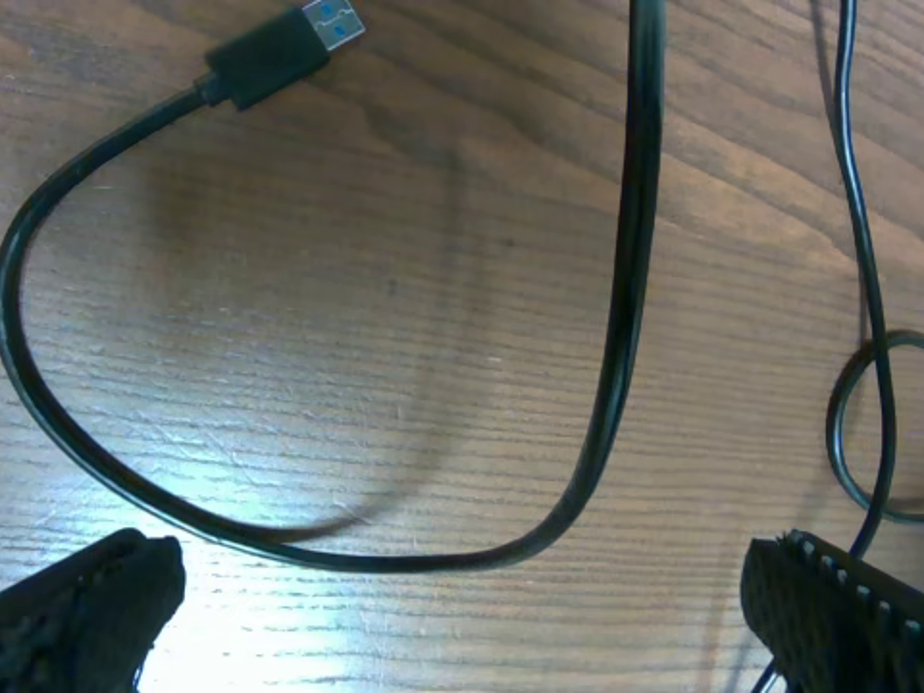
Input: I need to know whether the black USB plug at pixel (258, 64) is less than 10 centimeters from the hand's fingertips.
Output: No
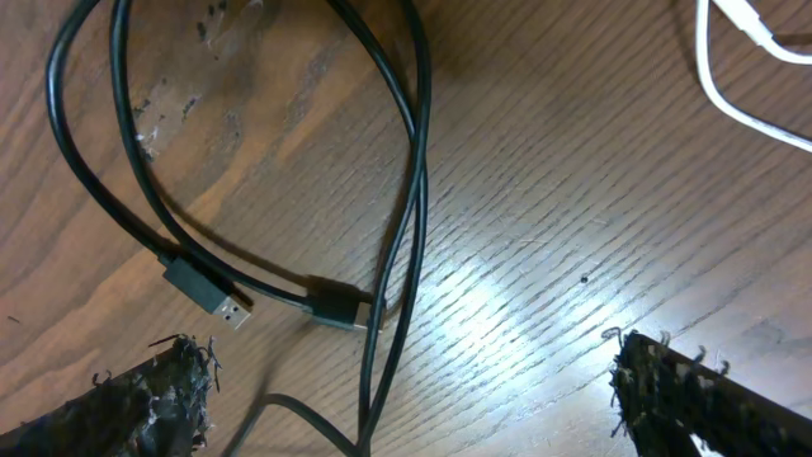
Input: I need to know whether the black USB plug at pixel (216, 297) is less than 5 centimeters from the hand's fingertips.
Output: No
